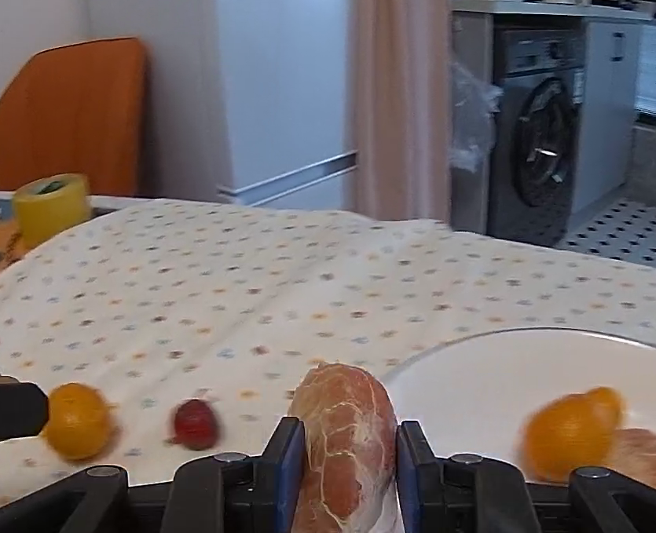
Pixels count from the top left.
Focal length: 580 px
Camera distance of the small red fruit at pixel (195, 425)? 11.0 inches
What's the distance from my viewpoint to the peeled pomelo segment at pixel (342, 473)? 4.7 inches
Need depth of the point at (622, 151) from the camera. 92.9 inches
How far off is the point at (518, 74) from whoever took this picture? 62.1 inches
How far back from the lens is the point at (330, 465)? 4.8 inches
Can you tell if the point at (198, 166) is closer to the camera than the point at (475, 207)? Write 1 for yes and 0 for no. 1
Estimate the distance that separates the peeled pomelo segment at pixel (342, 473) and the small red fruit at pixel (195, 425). 6.9 inches
